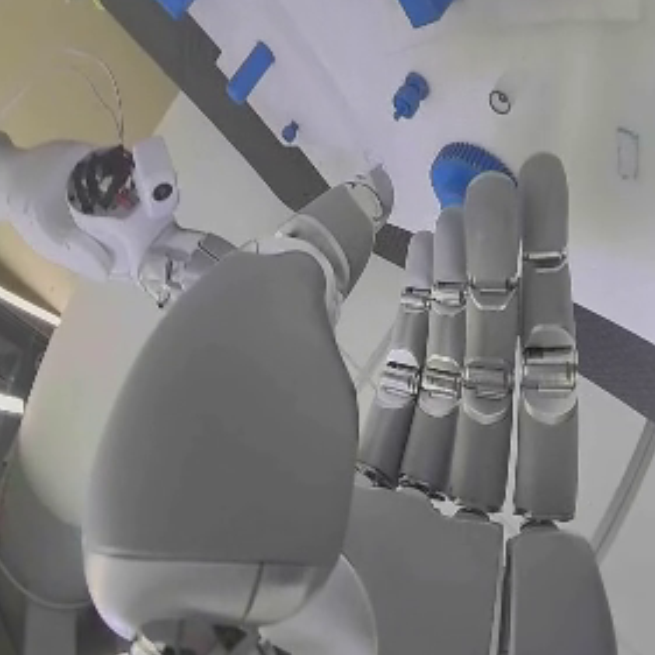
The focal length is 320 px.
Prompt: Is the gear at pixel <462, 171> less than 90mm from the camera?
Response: No.

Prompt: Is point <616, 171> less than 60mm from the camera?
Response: No.

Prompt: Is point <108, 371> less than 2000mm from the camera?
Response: Yes.

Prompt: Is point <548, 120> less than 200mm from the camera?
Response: Yes.

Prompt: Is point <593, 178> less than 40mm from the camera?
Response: No.

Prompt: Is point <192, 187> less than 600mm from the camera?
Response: No.

